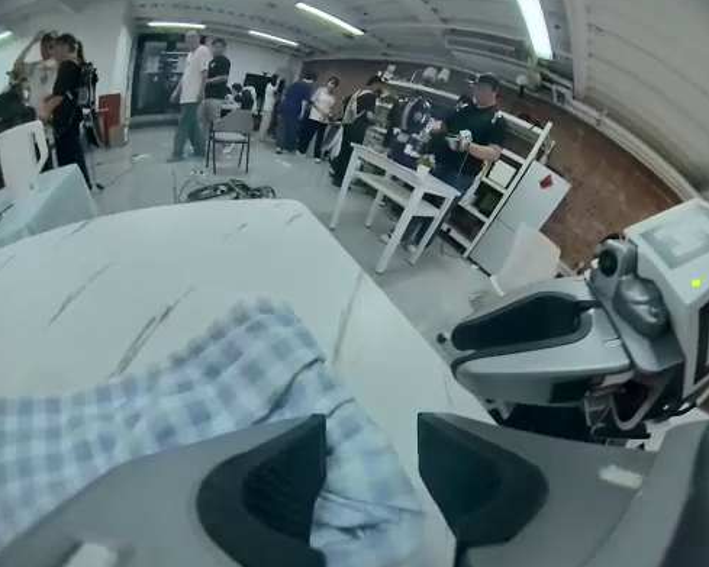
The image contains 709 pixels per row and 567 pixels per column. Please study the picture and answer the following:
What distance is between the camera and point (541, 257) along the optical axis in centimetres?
93.0

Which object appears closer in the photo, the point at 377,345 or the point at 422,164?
the point at 377,345

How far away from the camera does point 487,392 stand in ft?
0.325

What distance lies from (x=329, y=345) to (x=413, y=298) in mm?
1528

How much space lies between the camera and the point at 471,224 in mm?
2849

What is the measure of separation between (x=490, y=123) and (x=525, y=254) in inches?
44.10

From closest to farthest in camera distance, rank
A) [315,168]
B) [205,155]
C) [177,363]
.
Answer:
[177,363]
[205,155]
[315,168]

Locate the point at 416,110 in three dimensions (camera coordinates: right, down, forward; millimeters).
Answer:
(385, -1140, 1216)

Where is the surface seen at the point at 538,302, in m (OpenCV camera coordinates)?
(0.132, 0.011, 0.127)

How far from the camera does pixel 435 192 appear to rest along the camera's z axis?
140.7 centimetres

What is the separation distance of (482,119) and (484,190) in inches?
56.19

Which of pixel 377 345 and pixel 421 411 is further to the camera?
pixel 377 345

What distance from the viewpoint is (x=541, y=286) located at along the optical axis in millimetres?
134

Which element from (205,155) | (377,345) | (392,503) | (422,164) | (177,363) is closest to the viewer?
(392,503)

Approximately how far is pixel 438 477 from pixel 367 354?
0.471 feet

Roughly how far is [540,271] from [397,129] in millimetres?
1318

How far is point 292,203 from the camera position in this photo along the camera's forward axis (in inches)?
16.37

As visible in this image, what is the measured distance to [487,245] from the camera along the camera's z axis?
98.92 inches

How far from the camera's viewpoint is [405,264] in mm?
2003

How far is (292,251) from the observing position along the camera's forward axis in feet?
0.978

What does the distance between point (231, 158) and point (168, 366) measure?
12.674ft

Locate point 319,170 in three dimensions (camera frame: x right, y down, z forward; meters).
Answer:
(-0.616, -1.980, 3.641)

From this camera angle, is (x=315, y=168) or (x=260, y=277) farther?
(x=315, y=168)
